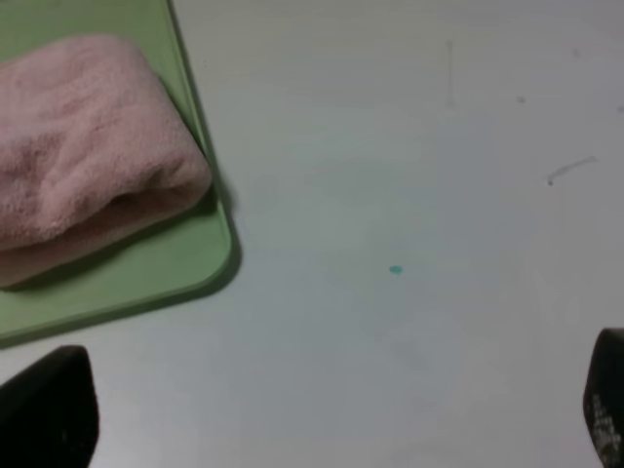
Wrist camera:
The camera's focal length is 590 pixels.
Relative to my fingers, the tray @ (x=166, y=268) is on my left.
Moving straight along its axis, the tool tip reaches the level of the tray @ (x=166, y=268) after 9.3 inches.
